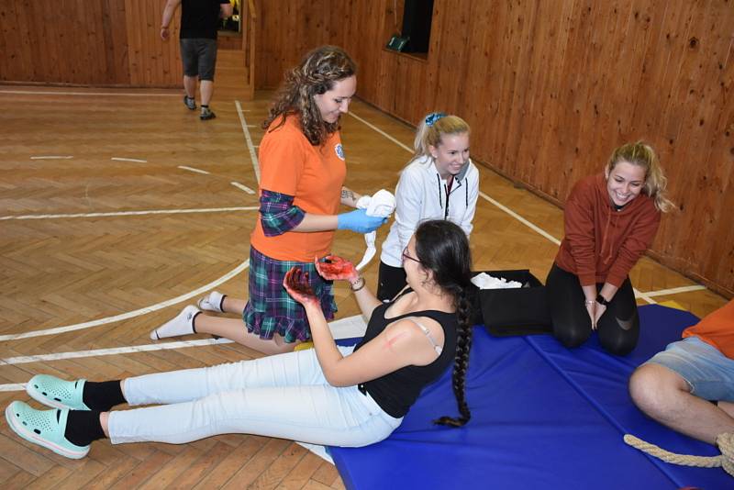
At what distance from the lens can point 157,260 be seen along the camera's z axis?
4.06 metres

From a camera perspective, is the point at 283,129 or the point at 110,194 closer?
the point at 283,129

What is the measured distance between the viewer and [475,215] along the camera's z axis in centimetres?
534

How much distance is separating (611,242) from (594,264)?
0.15 m

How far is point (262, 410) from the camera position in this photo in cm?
223

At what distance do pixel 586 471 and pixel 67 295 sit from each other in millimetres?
2893

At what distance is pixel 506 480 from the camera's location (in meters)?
2.28

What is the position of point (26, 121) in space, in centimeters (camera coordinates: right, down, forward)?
(-398, -144, 715)

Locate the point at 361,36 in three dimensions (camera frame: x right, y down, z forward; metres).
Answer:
(-0.08, -3.34, 9.81)

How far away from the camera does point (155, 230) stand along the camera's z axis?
4516 millimetres

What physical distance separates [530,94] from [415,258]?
458 centimetres

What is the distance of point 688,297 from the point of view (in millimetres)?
4215

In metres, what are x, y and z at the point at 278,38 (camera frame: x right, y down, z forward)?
(-1.46, -3.39, 10.08)

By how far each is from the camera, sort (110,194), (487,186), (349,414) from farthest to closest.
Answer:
(487,186), (110,194), (349,414)

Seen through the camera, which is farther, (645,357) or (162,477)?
(645,357)

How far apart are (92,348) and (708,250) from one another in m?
4.09

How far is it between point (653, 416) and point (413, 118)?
254 inches

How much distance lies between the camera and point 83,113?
7.75 metres

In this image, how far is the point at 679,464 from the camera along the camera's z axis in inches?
96.1

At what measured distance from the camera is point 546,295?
3.38 m

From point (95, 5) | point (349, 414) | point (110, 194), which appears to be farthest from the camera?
point (95, 5)

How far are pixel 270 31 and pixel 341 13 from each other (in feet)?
4.04

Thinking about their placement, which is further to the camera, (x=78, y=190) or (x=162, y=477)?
(x=78, y=190)
